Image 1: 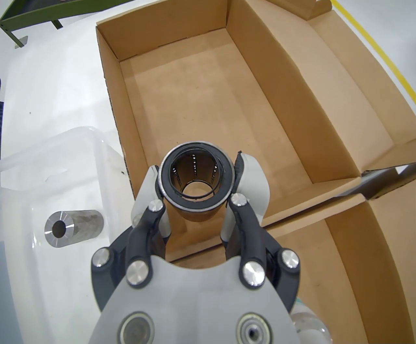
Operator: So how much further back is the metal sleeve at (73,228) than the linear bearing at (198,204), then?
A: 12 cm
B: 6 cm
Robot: B: 6 cm
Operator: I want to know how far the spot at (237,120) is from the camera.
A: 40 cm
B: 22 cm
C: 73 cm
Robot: B: 22 cm
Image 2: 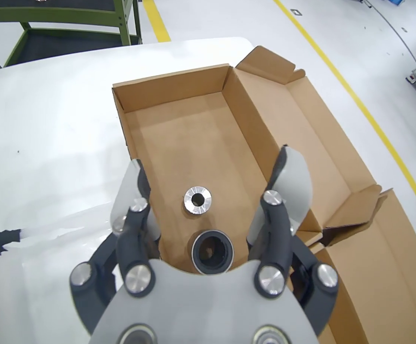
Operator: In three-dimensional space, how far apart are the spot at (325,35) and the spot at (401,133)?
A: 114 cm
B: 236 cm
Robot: A: 114 cm
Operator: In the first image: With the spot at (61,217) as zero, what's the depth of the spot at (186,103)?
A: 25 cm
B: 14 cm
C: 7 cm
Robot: C: 7 cm
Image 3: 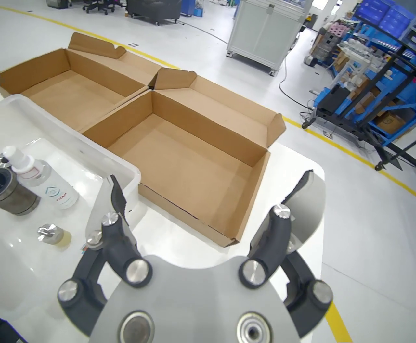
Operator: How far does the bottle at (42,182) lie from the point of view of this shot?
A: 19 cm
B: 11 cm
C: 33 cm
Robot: A: 19 cm
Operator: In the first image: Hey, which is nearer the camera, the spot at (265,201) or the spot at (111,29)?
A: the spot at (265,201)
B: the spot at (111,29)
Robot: A: the spot at (265,201)
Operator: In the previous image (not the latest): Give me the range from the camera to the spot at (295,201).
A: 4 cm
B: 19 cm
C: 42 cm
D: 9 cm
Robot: D: 9 cm
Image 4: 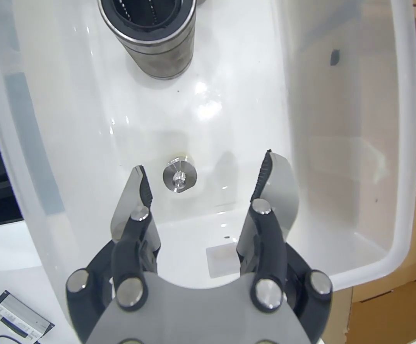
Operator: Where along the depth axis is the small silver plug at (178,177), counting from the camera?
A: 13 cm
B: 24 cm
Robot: A: 13 cm
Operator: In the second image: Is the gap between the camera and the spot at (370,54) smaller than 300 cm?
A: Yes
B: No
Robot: A: Yes
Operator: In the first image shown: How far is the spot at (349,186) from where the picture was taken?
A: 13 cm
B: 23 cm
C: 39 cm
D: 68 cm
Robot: A: 13 cm
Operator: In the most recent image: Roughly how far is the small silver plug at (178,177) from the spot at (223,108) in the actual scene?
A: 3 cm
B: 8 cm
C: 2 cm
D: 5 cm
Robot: B: 8 cm
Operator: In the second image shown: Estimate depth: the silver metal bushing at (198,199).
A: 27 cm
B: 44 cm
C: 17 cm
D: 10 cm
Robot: A: 27 cm
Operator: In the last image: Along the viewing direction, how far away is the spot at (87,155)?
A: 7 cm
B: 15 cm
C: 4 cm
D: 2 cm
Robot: B: 15 cm
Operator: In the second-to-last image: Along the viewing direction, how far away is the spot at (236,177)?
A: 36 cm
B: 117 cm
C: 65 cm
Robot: A: 36 cm
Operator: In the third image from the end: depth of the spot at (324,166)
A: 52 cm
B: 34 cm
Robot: B: 34 cm
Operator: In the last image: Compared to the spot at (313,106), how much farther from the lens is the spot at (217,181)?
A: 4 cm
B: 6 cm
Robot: A: 4 cm
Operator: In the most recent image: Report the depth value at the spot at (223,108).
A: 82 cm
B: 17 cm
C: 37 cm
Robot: B: 17 cm
